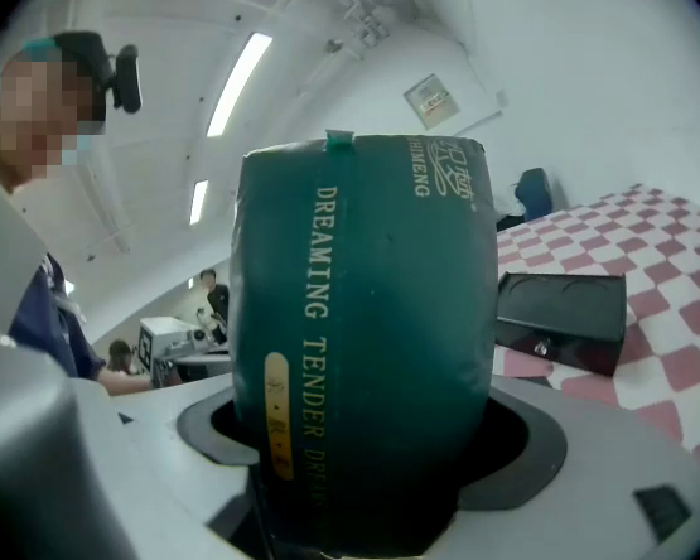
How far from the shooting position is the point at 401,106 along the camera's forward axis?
1.779 m

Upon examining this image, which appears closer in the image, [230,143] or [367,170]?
[367,170]

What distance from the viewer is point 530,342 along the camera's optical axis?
0.739 ft

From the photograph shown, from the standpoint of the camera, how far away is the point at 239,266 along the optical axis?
0.079m

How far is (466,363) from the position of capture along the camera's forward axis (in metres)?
0.066

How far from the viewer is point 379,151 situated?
75mm

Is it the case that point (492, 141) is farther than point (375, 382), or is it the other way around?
point (492, 141)

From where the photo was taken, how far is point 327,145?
7.9 centimetres

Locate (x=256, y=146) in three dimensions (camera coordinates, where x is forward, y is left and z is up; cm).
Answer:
(273.2, 164.4, 229.4)

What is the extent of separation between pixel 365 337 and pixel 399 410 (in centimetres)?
3.4

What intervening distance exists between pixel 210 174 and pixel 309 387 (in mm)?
3982

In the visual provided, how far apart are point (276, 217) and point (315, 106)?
332.5 centimetres

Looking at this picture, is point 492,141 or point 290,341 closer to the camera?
point 290,341

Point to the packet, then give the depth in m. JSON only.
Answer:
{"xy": [362, 334], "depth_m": 0.070}

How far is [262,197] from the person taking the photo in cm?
8.0

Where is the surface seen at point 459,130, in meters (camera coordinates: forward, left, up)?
(1.641, -1.242, 1.723)

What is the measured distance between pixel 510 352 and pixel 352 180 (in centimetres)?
38.6

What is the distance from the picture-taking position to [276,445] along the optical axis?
2.76 inches
